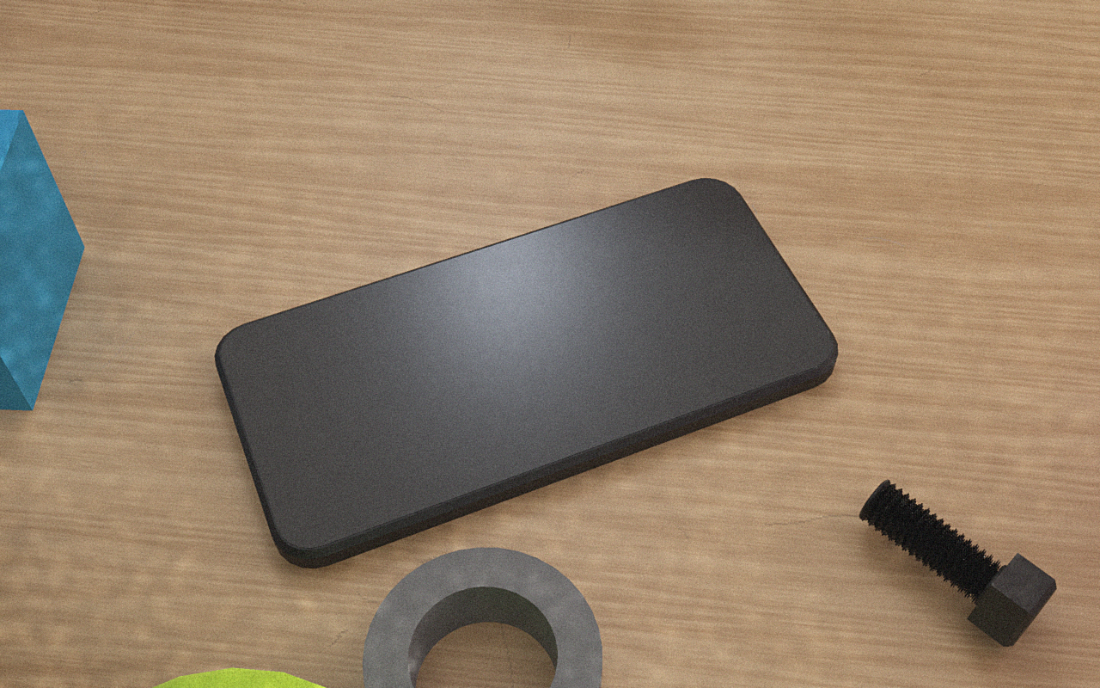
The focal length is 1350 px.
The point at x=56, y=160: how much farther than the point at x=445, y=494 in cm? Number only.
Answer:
7.5
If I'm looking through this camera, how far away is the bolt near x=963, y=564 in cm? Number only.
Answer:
30.5
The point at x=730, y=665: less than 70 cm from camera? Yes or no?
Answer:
Yes.
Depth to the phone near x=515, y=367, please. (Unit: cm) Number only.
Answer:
34.3
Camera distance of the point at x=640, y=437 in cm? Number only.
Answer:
33.2
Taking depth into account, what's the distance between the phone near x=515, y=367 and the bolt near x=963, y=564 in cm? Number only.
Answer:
11.8
